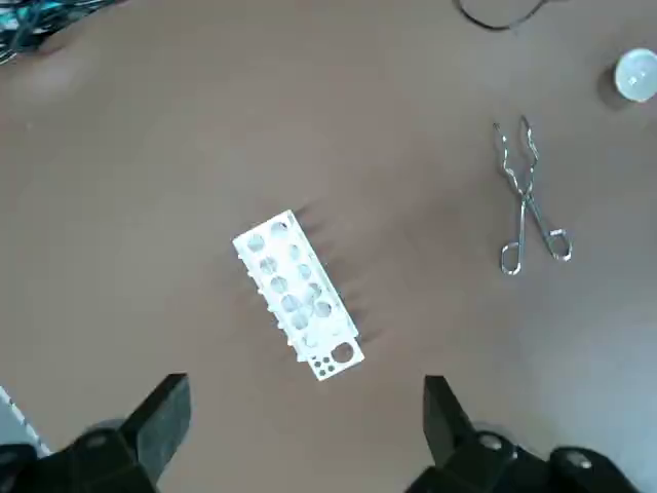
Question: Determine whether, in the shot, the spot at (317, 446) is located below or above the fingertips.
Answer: The spot at (317, 446) appears below the fingertips in the shot.

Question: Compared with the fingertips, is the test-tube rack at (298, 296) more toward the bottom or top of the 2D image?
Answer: The test-tube rack at (298, 296) is nearer the top of the 2D image than the fingertips.

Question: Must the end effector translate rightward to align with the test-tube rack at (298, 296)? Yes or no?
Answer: No

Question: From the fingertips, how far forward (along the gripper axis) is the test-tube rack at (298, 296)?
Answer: Still 36.2cm.

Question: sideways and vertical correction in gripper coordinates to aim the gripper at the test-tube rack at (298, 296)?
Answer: Shift 4.0cm left and 5.3cm down.

